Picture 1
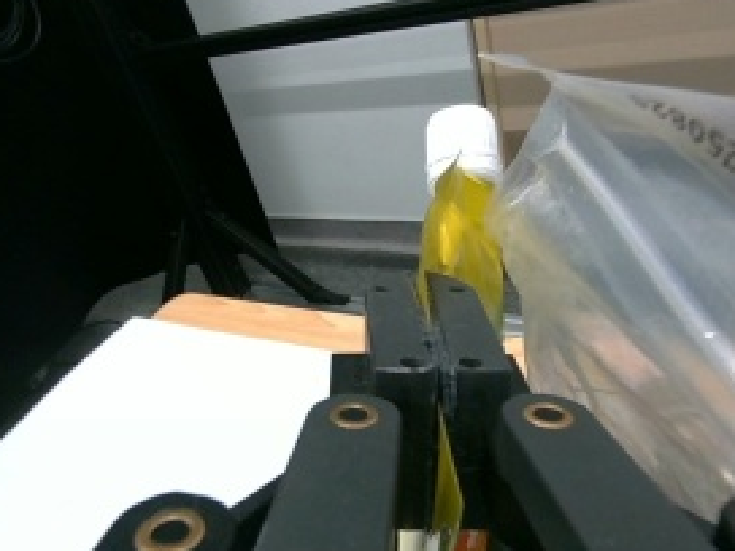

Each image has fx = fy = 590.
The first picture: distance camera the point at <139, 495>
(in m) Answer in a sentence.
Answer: Relative to the camera, the point at <139, 495> sits at a depth of 0.396 m.
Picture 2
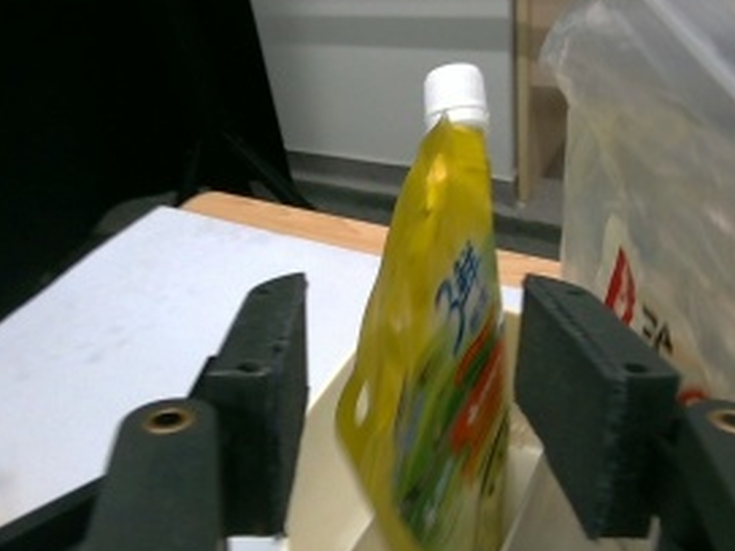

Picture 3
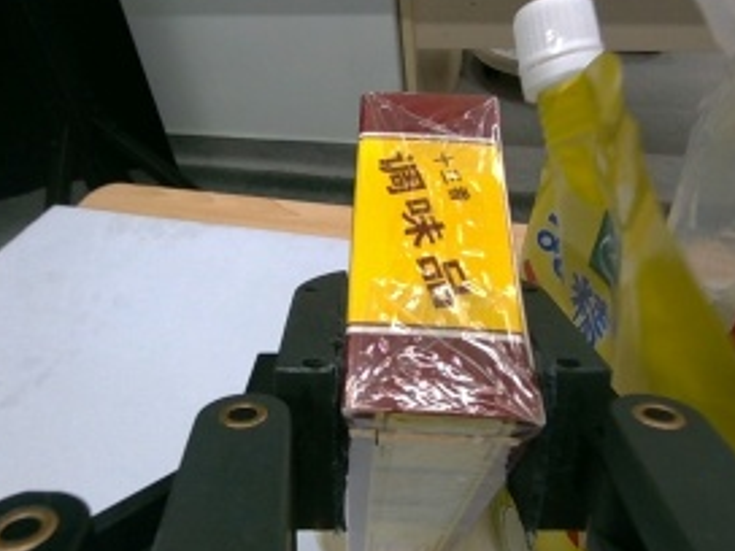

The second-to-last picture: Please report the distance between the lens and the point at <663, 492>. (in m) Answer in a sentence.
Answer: The distance between the lens and the point at <663, 492> is 0.068 m.
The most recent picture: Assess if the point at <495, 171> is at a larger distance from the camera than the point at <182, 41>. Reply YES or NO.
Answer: NO
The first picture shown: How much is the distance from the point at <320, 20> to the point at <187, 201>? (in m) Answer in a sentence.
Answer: Measured in 3D, the distance from the point at <320, 20> to the point at <187, 201> is 0.616 m.
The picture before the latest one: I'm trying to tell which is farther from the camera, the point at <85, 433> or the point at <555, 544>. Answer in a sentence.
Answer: Of the point at <85, 433> and the point at <555, 544>, the one with the larger depth is the point at <85, 433>.
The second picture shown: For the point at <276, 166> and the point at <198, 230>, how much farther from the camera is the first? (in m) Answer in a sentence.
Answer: From the camera, the point at <276, 166> is more distant than the point at <198, 230> by 1.016 m.
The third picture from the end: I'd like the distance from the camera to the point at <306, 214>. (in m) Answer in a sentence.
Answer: The z-distance from the camera to the point at <306, 214> is 1.739 m.
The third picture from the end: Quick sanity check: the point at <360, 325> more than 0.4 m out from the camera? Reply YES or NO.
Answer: YES
